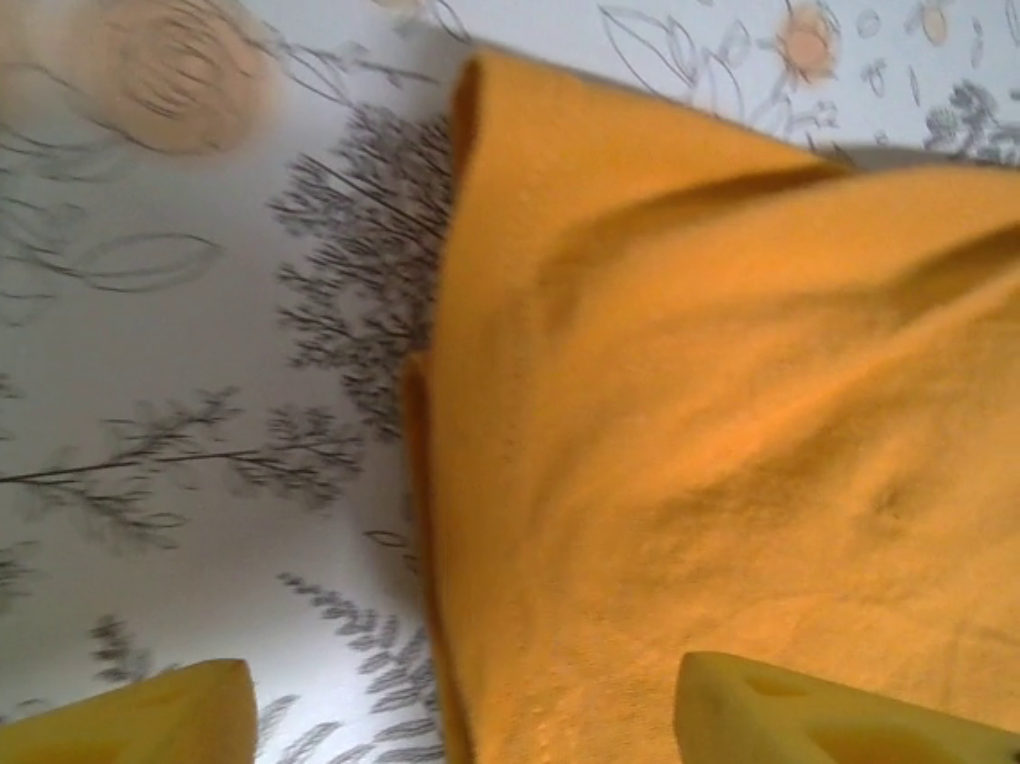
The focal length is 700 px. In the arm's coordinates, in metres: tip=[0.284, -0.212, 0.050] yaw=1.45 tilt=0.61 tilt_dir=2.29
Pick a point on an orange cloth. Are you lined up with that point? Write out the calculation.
Orange cloth: at (716, 386)
Going straight down, the gripper lands at: (380, 621)
Offset right in the picture ≈ 0.069 m
Offset up in the picture ≈ 0.043 m
Picture right, in the arm's axes = (cos(yaw), sin(yaw)) = (cos(1.45), sin(1.45)) = (0.121, 0.993)
Picture up, in the arm's axes = (-sin(yaw), cos(yaw)) = (-0.993, 0.121)
Move = offset right × picture right + offset up × picture up = 0.069 × (0.121, 0.993) + 0.043 × (-0.993, 0.121) = (-0.034, 0.074) m
New position = tip + move = (0.284, -0.212) + (-0.034, 0.074) = (0.250, -0.138) m
Length of the move = √((-0.034)² + 0.074²) = 0.081 m
Lined up (within 0.02 m)? 0.081 ≥ 0.02, so no
